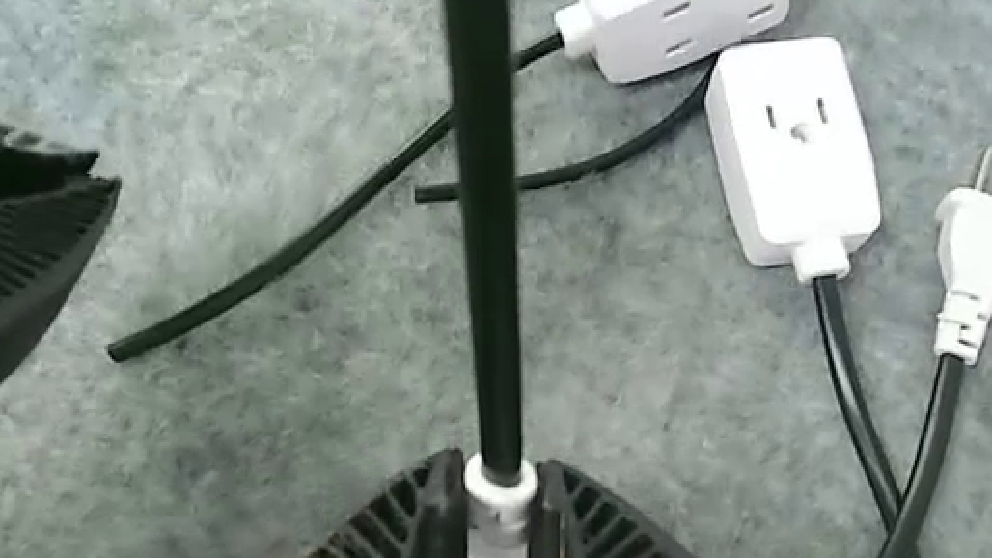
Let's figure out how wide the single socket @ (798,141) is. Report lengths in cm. About 3.3 centimeters, judging by the image.
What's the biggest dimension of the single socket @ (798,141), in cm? It's about 5.7 centimeters long.
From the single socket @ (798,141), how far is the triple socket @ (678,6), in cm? Roughly 4.2 centimeters.
